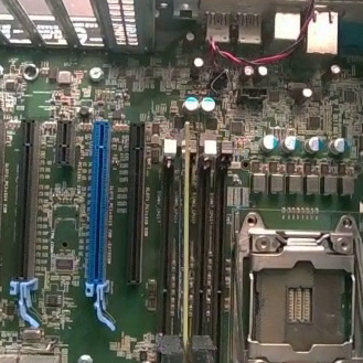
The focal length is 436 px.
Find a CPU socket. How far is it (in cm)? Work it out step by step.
Position in the image: (299, 299)
Opposite edges: (242, 303), (357, 303)
Apparent size = 357 - 242 = 115 px
True size ≈ 6.6 cm
Depth = focal length * true size / apparent size = 436 * 6.6 / 115 = 25.0 cm
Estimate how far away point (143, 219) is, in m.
0.250
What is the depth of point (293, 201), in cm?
25.5
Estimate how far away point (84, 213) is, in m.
0.251
